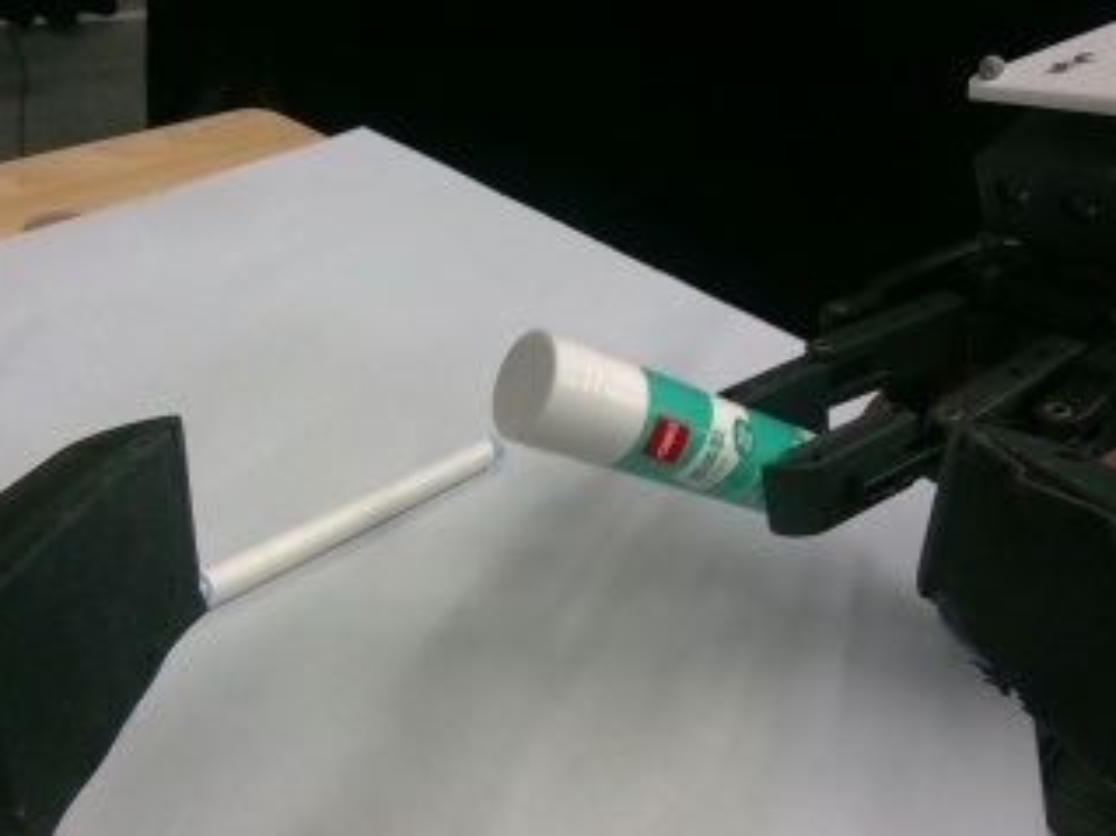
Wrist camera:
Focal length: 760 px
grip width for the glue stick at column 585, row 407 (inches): 1
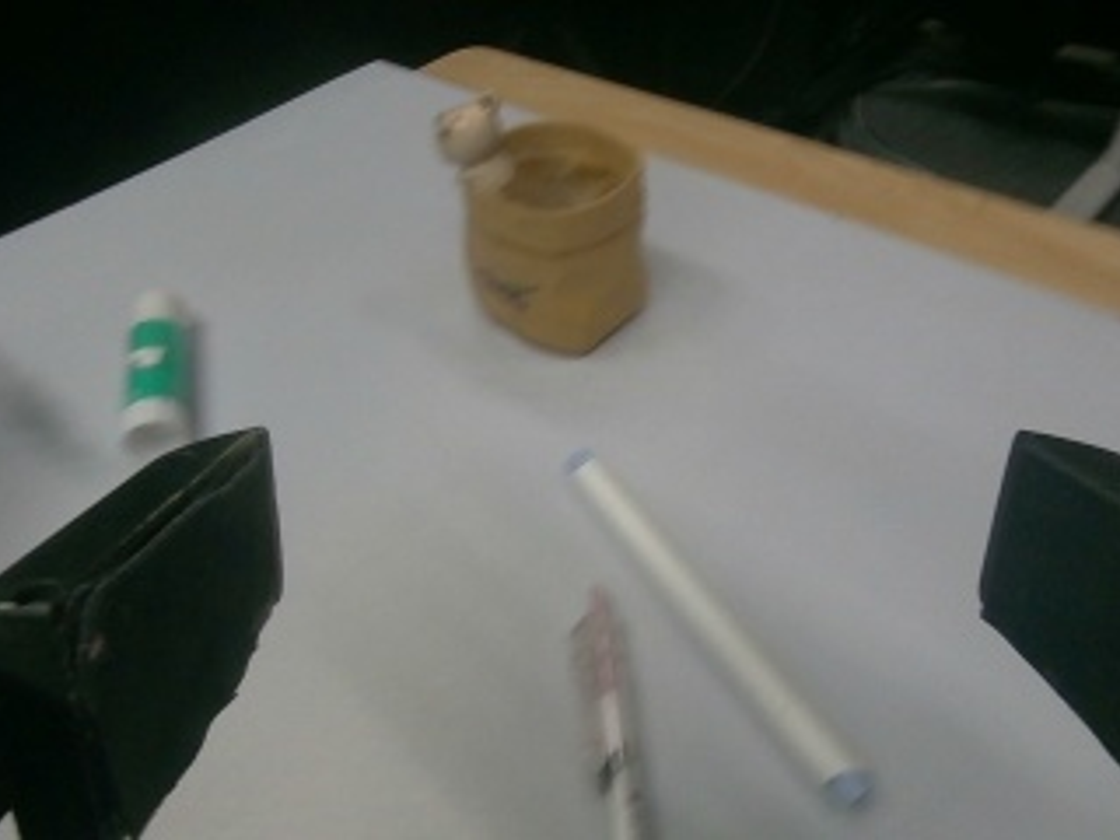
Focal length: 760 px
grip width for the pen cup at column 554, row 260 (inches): 3
